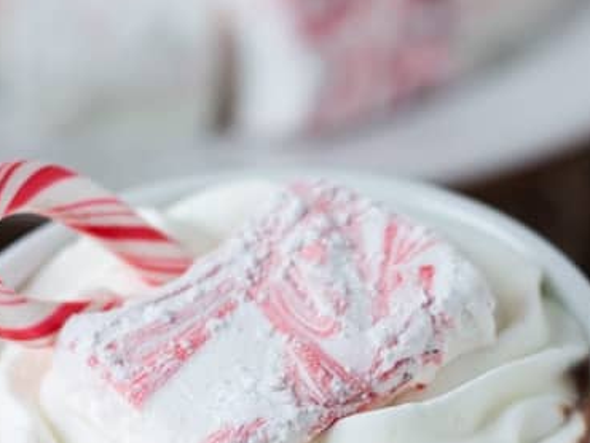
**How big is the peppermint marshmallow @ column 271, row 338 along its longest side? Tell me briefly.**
Maybe 50 mm.

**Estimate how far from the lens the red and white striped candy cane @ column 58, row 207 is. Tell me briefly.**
Roughly 369 mm.

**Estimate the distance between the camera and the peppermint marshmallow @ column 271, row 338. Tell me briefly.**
360 mm from the camera.

